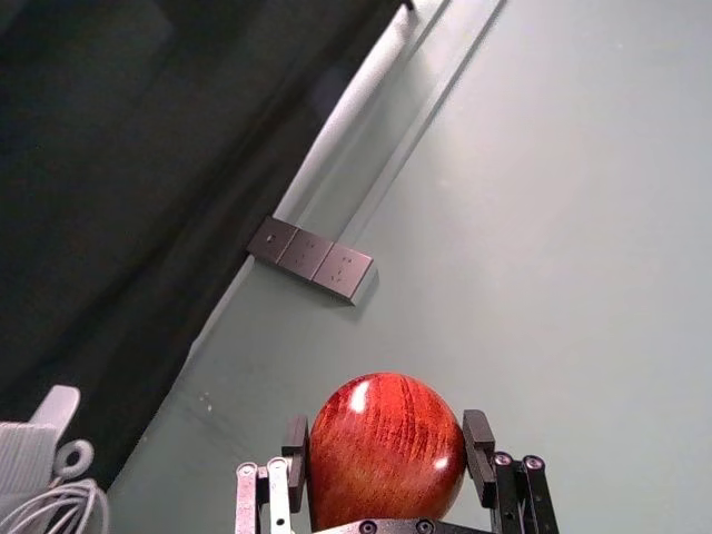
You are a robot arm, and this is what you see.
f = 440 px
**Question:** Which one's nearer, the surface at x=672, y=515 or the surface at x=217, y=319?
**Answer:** The surface at x=672, y=515.

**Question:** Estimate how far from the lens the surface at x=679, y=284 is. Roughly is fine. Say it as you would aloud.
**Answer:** Sixty-four centimetres.

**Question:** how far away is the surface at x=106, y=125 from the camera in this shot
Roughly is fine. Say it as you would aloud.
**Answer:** Seventy centimetres.

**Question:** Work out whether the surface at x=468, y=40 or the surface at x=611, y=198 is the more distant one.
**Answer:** The surface at x=468, y=40.

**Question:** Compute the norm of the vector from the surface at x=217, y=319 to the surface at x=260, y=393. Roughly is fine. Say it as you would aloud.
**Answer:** Nineteen centimetres.

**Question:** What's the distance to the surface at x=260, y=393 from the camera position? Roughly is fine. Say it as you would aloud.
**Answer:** Eighty centimetres.

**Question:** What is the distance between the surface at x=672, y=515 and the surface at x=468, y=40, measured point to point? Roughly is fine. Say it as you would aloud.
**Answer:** Ninety-four centimetres.

